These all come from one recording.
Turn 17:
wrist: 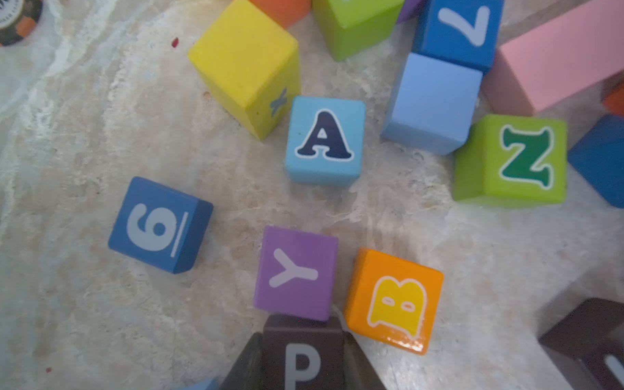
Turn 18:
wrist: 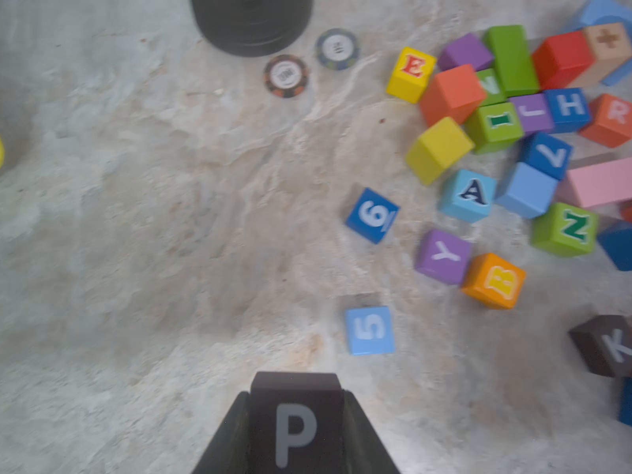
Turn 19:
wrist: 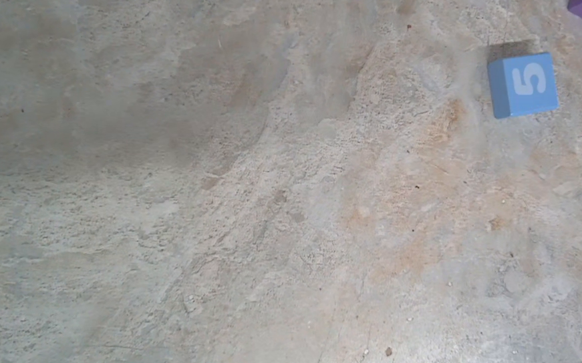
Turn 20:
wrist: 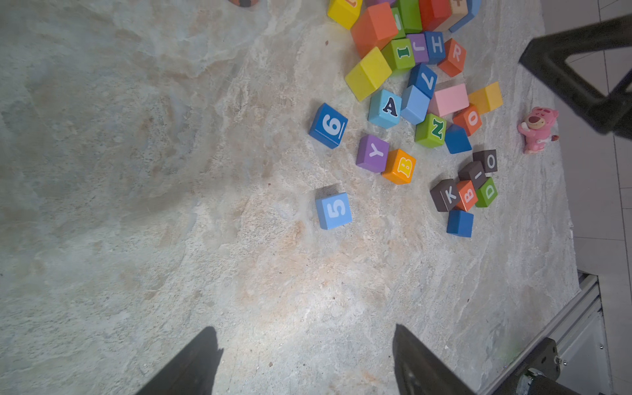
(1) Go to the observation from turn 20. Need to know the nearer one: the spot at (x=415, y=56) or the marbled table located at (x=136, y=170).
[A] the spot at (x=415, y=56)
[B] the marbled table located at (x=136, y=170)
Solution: [B]
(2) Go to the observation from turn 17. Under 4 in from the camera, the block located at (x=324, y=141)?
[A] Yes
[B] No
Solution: [A]
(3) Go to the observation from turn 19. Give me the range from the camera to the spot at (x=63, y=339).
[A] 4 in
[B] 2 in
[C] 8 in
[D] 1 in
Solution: [C]
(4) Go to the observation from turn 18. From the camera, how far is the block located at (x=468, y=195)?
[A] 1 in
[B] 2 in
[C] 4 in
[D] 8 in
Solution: [D]
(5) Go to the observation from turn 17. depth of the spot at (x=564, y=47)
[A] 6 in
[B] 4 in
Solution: [B]
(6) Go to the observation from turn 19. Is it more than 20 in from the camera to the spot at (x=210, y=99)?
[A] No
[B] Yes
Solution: [A]
